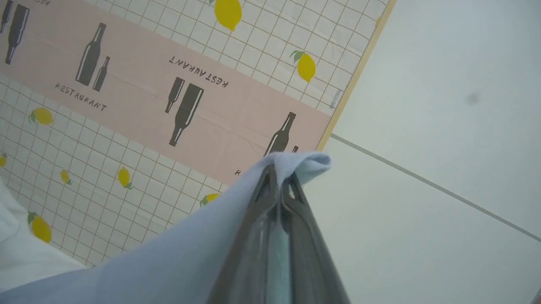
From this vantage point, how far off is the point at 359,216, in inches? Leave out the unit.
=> 30.4
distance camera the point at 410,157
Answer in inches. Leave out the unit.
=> 29.2
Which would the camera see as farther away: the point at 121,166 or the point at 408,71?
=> point at 408,71
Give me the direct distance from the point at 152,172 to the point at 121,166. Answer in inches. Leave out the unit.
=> 3.8
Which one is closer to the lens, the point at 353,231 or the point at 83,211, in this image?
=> point at 83,211
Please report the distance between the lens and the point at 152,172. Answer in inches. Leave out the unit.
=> 23.8
